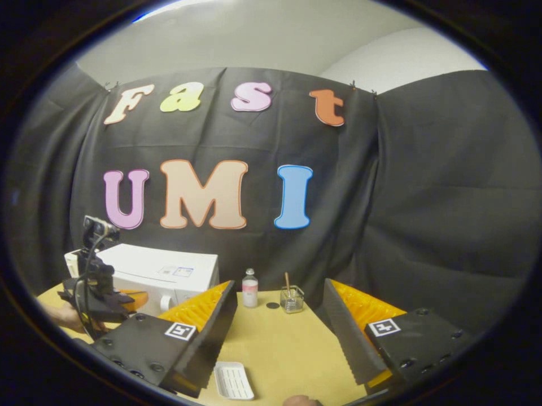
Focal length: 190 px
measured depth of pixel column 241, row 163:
72.2 cm
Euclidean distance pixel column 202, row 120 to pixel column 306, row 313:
102.2 cm
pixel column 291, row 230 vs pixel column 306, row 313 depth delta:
20.3 cm
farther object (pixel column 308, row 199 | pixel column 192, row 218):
pixel column 308, row 199
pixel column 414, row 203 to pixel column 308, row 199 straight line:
48.6 cm
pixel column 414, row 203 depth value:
60.1 cm
